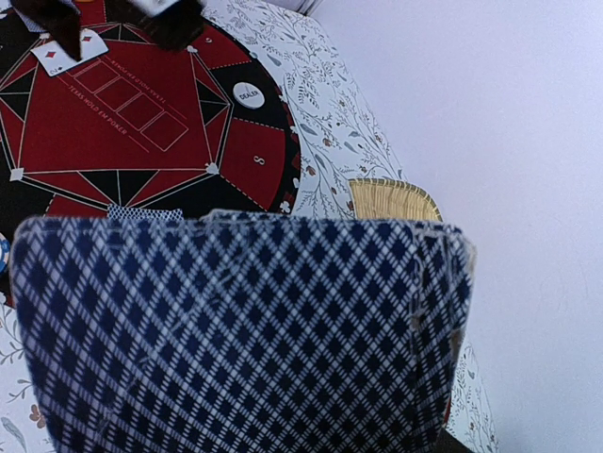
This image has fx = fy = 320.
how far away is pixel x=307, y=256 from the camera in this shot
Round it.
Answer: 5 centimeters.
Now find how far pixel x=252, y=102 is from pixel x=283, y=94. Round it.
Answer: 7 centimeters.
Say the depth of pixel x=252, y=102. Round it.
Answer: 41 centimeters.
Depth-wise, which is further back, pixel x=365, y=51 or pixel x=575, y=282?
Answer: Pixel x=365, y=51.
Tell me whether pixel x=396, y=162 is closer to the camera than pixel x=283, y=94. (Y/N)
Answer: N.
distance camera pixel x=330, y=13
Round it.
Answer: 65 centimeters.
dist pixel x=330, y=13 to pixel x=365, y=51? Round it.
Answer: 16 centimeters.
